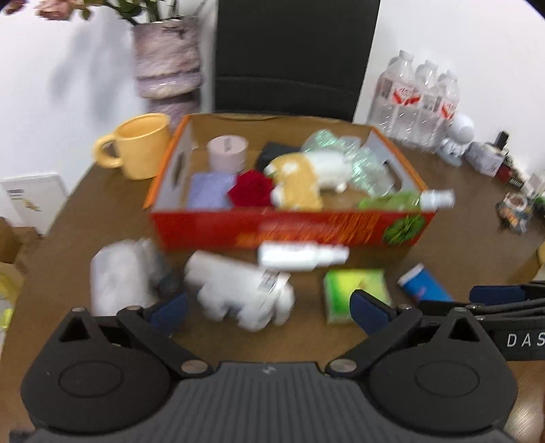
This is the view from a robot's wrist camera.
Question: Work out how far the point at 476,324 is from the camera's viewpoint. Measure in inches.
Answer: 2.6 in

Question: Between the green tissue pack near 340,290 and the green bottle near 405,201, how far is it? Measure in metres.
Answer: 0.140 m

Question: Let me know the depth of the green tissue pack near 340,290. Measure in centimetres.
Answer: 24.4 cm

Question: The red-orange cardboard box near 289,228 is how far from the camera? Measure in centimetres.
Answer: 26.0 cm

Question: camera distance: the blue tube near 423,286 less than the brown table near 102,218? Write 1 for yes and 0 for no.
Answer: 1

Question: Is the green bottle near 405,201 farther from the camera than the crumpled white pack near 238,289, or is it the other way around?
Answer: The green bottle

